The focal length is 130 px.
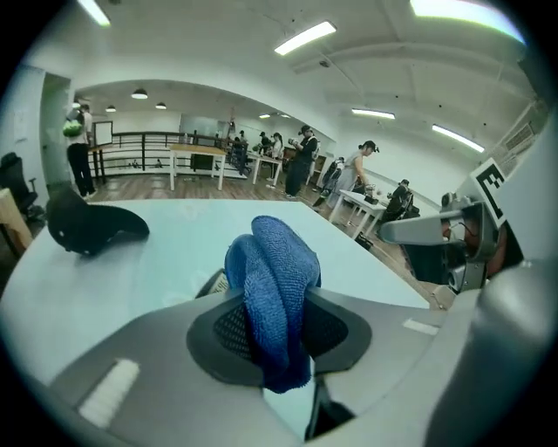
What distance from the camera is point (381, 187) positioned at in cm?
386.9

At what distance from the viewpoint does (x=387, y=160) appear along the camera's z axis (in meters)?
3.492

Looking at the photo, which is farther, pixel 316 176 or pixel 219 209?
pixel 316 176

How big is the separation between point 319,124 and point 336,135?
1.057m

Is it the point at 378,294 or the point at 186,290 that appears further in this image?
the point at 378,294

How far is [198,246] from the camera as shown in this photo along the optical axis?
0.964 ft

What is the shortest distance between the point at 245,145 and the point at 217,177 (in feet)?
3.908

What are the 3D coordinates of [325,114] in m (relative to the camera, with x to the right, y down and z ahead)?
(1.665, -3.781, 3.781)

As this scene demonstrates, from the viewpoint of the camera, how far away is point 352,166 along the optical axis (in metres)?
1.912

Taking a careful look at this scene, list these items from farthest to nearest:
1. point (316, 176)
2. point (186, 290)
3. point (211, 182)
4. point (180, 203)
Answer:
point (316, 176), point (211, 182), point (180, 203), point (186, 290)

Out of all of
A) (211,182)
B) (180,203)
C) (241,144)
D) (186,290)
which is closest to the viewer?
(186,290)

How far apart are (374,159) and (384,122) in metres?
1.321

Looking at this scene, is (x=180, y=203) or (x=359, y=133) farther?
(x=359, y=133)

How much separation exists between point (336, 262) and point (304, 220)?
262mm

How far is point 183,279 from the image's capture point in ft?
0.684

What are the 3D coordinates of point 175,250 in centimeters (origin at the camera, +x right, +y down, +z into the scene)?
(-24.0, 6.8, 25.7)

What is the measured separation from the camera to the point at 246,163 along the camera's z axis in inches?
186.55

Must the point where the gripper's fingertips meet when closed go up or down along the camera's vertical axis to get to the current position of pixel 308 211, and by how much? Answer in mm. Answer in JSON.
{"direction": "up", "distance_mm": 105}

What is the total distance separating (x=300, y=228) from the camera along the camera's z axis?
0.532 meters

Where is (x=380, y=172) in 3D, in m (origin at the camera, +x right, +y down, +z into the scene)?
(3.558, -1.701, 3.774)

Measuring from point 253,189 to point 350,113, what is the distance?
453.5 cm

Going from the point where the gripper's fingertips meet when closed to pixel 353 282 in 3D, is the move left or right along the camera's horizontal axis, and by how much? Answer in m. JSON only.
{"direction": "right", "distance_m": 0.211}

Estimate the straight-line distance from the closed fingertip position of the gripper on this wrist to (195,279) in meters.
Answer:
0.211

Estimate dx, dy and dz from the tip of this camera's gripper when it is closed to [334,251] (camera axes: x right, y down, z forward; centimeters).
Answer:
(19.5, 5.7, 34.4)

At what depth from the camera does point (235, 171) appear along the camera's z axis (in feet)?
12.645

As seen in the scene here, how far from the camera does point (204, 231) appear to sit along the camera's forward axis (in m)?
0.347

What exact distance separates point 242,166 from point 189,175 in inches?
57.79
